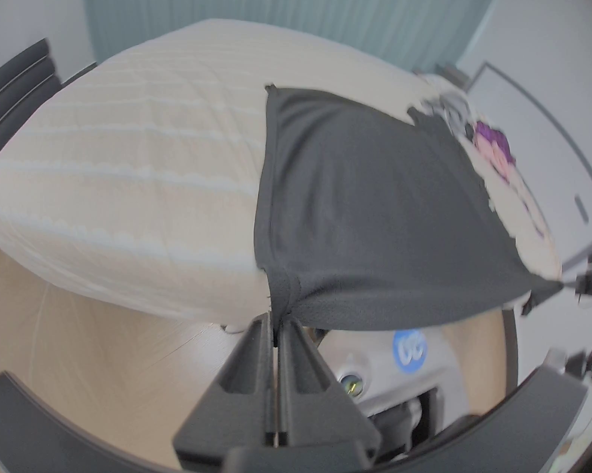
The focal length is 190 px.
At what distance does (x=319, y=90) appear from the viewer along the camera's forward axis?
0.34 m

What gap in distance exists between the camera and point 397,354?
1.077 feet

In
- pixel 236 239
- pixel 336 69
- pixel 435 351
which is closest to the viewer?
pixel 236 239

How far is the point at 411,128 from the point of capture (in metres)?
0.39

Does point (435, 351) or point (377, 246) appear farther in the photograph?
point (435, 351)

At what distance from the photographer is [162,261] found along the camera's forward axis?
0.15 m

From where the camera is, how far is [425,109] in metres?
0.55

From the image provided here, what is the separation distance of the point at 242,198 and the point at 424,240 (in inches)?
9.71

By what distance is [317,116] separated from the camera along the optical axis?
288 millimetres

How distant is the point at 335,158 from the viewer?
249mm

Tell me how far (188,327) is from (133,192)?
46.6 centimetres

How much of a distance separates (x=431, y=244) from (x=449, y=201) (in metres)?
0.13

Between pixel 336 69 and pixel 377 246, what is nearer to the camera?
pixel 377 246

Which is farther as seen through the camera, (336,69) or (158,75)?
(336,69)

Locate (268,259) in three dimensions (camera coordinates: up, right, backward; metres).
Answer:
(-0.021, -0.024, -0.171)

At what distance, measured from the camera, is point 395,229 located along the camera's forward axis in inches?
9.30

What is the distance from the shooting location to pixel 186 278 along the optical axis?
0.16 meters

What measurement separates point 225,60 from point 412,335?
73.9cm

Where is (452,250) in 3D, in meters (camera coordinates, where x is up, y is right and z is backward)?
(-0.025, 0.240, -0.257)

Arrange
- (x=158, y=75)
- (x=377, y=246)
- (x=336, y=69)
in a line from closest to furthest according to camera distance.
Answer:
(x=377, y=246) < (x=158, y=75) < (x=336, y=69)

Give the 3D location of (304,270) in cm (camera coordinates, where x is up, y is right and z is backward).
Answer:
(-3.0, 0.7, -17.0)

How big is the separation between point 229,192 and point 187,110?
0.17 metres

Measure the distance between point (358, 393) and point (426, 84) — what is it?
171.5 cm
